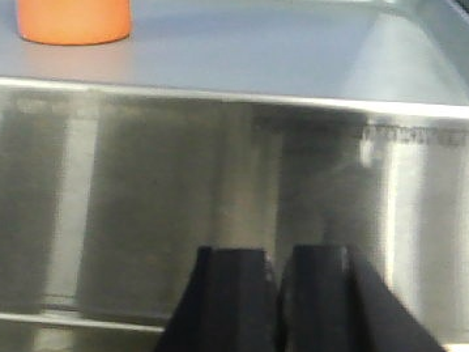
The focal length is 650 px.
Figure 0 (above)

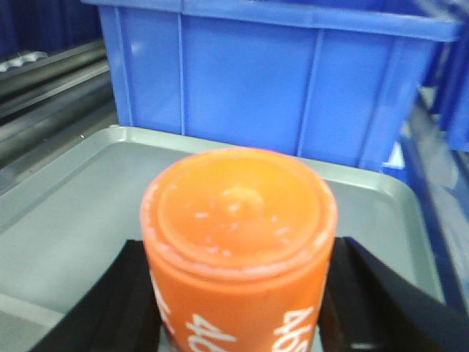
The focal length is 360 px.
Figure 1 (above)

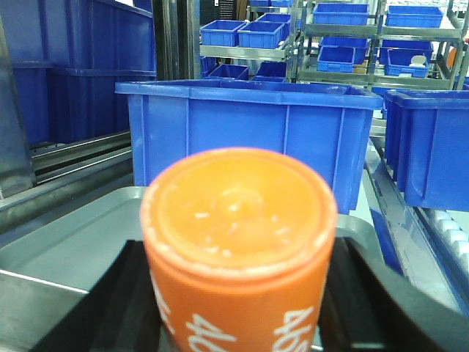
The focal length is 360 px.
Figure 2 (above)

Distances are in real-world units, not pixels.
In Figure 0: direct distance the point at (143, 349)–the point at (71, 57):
5 in
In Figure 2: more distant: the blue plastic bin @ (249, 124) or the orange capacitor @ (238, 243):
The blue plastic bin
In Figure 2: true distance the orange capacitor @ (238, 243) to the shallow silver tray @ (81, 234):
15 in
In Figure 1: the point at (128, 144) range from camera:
17 in
